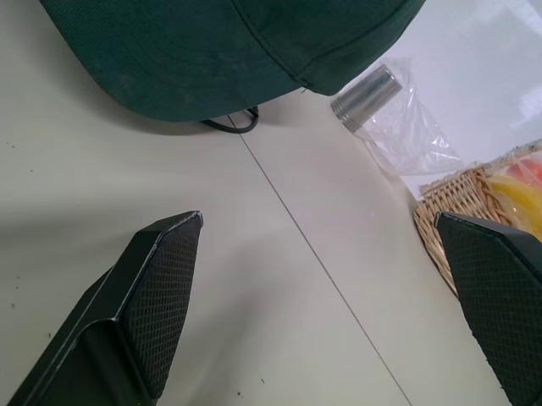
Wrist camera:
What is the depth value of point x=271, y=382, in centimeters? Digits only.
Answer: 14.7
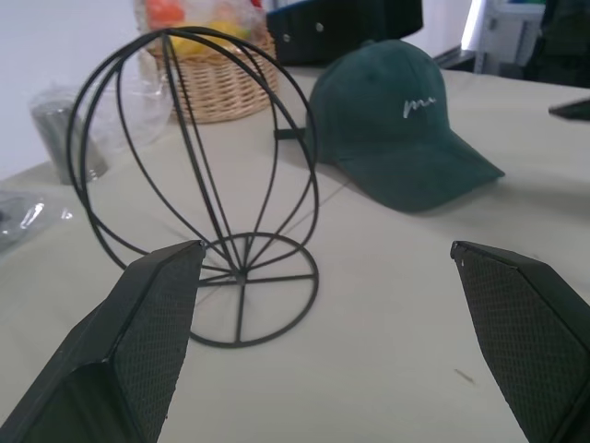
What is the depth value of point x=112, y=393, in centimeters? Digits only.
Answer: 5.8
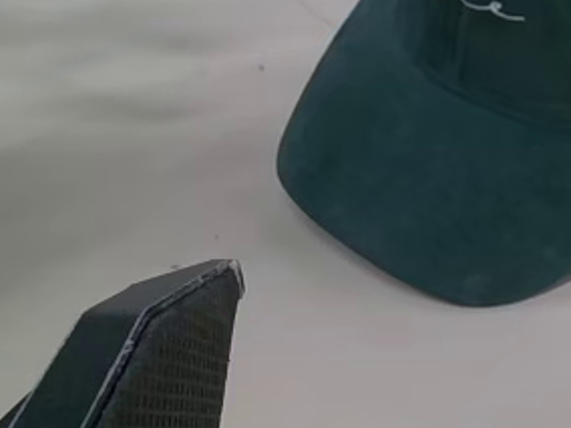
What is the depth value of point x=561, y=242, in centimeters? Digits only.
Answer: 32.0
